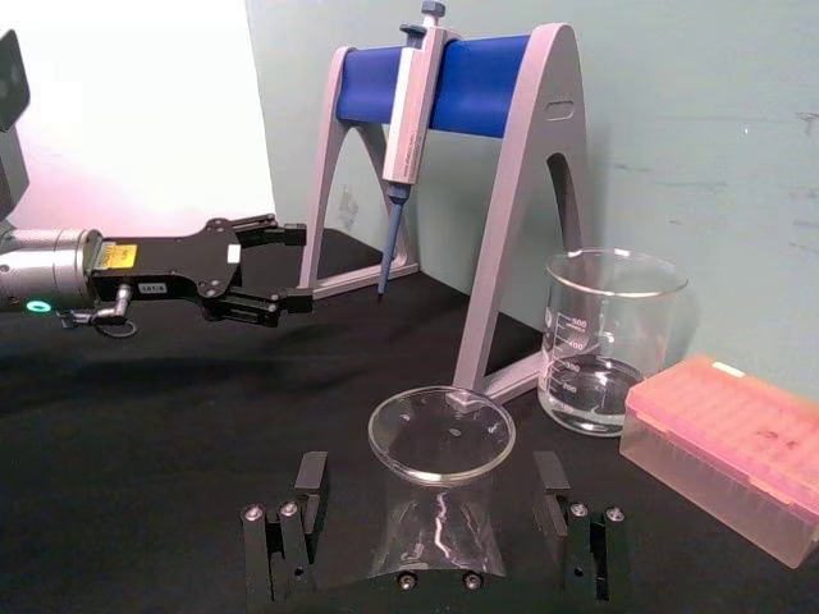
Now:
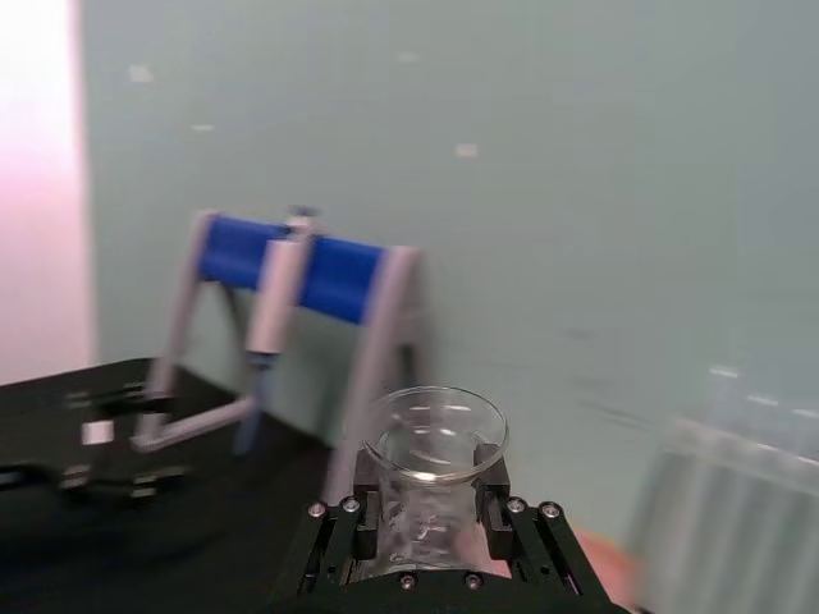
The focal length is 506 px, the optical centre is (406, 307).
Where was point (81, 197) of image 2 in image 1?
[251, 75]
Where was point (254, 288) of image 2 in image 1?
[388, 119]
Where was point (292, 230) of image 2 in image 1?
[416, 33]
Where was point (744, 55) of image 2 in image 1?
out of view
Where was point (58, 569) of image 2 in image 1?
[224, 382]
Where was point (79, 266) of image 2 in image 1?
[257, 145]
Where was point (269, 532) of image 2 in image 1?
[408, 372]
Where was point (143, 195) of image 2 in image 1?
[299, 59]
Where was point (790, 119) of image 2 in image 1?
out of view
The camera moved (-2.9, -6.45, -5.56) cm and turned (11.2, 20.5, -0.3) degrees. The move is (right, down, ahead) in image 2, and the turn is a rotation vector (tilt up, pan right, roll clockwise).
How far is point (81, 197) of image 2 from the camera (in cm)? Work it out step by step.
In image 1: (251, 75)
Lens distortion: small
With the camera's turn undone = (251, 75) rotated by (-11.2, -20.5, 0.3) degrees = (41, 153)
Parallax in y = 153 - 197 = -44 px
Pixels from centre = 153 - 307 = -154 px
Depth = (focal length * move down - pixels from centre * move ahead) / parallax = (506 * (-6.45) - (-154) * (-5.56)) / (-44) = (-3263.7 - 856.24) / (-44) = -4119.94 / (-44) = 93.6 cm
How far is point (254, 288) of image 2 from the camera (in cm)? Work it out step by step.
In image 1: (388, 119)
Lens distortion: small
With the camera's turn undone = (388, 119) rotated by (-11.2, -20.5, 0.3) degrees = (203, 215)
Parallax in y = 215 - 288 = -73 px
Pixels from centre = 215 - 307 = -92 px
Depth = (focal length * move down - pixels from centre * move ahead) / parallax = (506 * (-6.45) - (-92) * (-5.56)) / (-73) = (-3263.7 - 511.52) / (-73) = -3775.22 / (-73) = 51.7 cm
